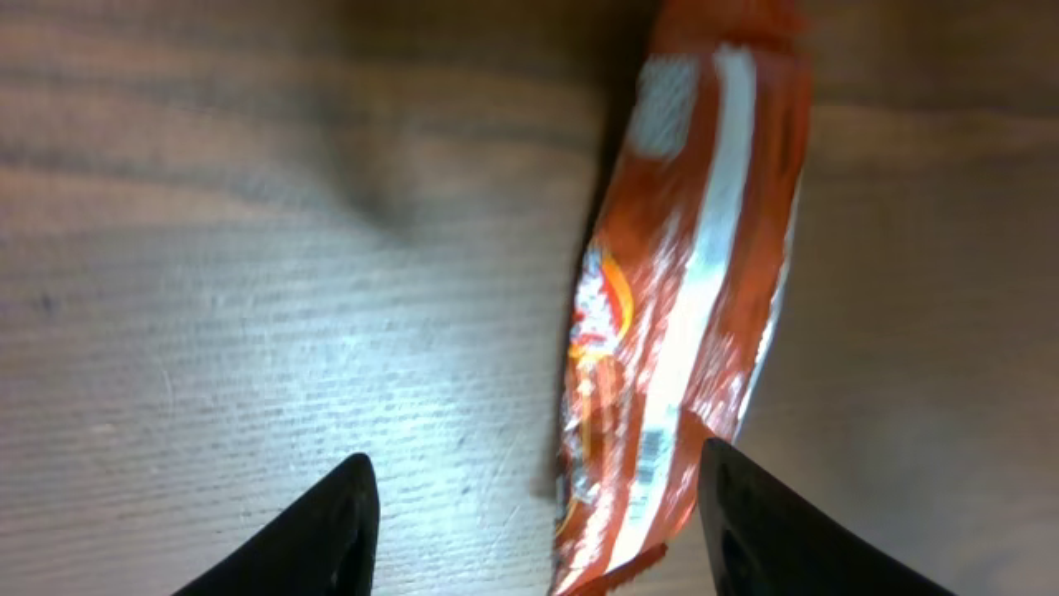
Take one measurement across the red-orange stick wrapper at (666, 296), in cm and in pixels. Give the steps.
Real span ≈ 5.1 cm
Opposite edges: (580, 279), (775, 318)
Span in pixels = √((775 − 580)² + (318 − 279)²) = 199 px
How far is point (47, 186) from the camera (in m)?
0.114
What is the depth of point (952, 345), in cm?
19.3
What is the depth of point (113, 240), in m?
0.121
